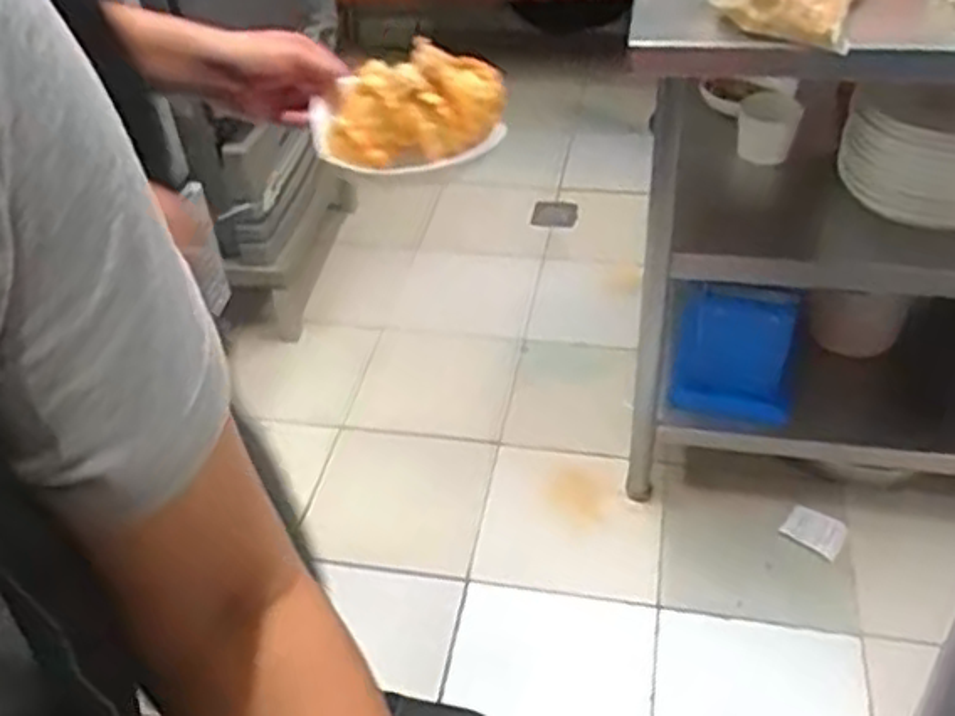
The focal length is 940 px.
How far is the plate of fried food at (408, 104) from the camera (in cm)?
79.2
